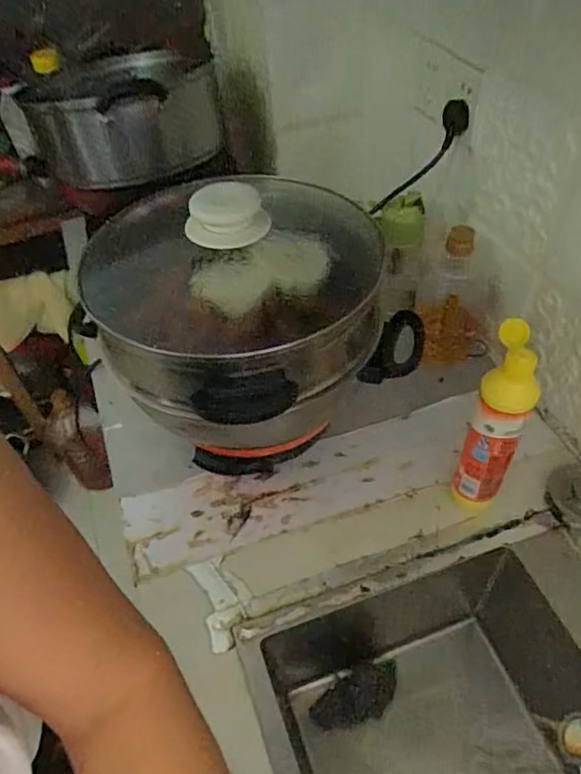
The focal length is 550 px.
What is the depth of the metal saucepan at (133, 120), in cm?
86.4
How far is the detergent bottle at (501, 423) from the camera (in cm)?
58.4
